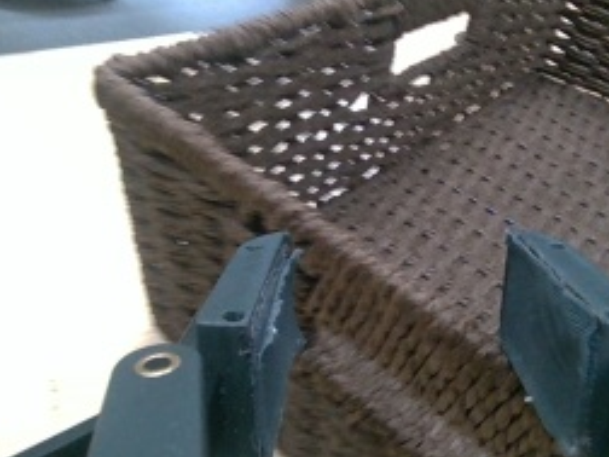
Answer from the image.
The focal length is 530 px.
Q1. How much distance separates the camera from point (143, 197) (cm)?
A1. Maybe 19.3 centimetres.

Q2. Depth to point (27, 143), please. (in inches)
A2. Depth: 12.9 inches.

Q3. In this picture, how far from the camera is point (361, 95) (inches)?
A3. Looks like 11.1 inches.

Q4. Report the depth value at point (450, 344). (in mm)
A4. I'd estimate 102 millimetres.

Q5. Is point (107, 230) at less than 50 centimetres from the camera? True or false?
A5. True.

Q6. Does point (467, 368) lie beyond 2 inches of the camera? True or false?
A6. True.

